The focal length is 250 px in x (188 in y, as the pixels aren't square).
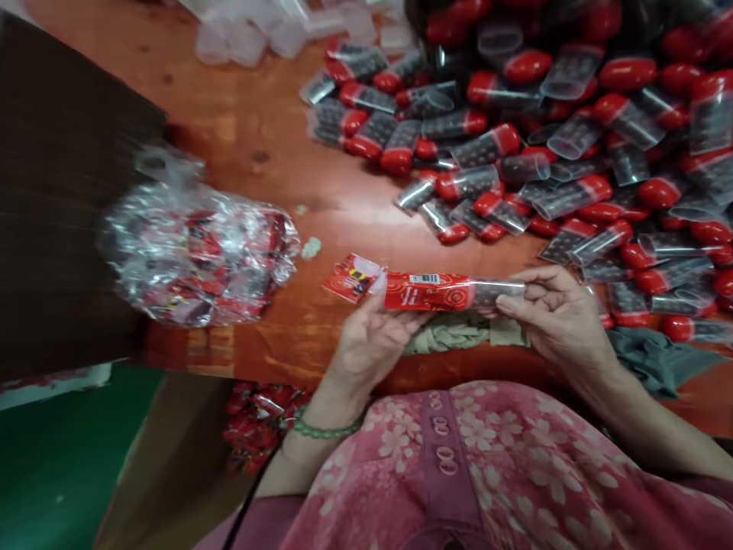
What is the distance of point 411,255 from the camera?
0.307m

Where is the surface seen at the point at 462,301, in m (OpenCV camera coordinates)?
(0.078, 0.028, 0.189)

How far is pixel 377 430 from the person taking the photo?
0.228m

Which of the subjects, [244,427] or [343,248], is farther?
[244,427]

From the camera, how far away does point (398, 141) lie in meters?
0.283

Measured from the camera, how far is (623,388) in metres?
0.158

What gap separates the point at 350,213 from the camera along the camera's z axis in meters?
0.329

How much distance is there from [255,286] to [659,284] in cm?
46.7

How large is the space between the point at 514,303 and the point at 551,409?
5.45 inches

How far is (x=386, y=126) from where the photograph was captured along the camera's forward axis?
0.293 m

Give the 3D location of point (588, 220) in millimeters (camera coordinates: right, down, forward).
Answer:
(239, -79, 226)

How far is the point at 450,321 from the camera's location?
273 millimetres

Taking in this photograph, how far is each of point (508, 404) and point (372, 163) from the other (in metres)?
0.379

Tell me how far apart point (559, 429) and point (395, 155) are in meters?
0.373

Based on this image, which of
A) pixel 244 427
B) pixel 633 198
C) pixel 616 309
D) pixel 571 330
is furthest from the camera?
pixel 244 427

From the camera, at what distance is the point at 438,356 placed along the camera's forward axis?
0.951 ft

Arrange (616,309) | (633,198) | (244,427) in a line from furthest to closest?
(244,427)
(616,309)
(633,198)

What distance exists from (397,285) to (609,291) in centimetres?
26.8

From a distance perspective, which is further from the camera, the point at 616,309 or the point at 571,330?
the point at 616,309

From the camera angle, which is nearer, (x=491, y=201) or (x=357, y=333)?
(x=357, y=333)

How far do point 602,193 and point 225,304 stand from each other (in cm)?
46.3

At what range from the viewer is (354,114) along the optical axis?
0.302 meters

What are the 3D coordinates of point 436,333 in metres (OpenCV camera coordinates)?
(0.079, 0.088, 0.269)
